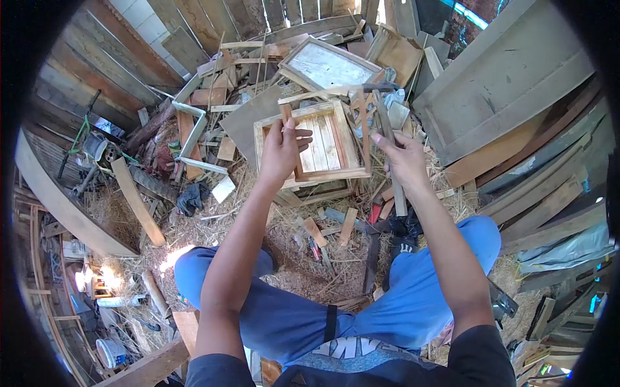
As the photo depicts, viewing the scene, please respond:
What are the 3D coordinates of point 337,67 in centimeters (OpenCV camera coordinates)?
(7.5, -49.5, 62.6)

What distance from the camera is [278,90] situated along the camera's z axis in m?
0.69

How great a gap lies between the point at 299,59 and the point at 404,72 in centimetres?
51.1

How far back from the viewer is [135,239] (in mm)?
902

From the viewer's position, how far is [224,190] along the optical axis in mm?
878

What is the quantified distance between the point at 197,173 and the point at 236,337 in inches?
35.41

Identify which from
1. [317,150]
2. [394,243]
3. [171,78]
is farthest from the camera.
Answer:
[171,78]

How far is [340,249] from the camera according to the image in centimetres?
74.6

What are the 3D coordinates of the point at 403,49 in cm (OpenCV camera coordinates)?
(41.6, -72.6, 69.4)

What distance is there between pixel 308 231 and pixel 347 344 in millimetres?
515

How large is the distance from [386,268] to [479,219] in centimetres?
47.2

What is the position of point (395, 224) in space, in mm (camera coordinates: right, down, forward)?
(269, 88, 646)

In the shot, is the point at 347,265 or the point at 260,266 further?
the point at 347,265

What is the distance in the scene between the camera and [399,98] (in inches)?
29.61

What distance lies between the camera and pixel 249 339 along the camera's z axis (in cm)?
35.4

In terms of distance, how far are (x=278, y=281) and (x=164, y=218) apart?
0.79 m

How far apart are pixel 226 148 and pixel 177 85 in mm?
748

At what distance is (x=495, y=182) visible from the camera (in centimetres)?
58.4

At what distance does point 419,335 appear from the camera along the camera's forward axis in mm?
330

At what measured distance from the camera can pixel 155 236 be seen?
84.6 centimetres

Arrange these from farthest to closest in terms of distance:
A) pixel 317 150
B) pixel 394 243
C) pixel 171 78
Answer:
1. pixel 171 78
2. pixel 394 243
3. pixel 317 150

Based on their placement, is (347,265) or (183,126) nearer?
(347,265)
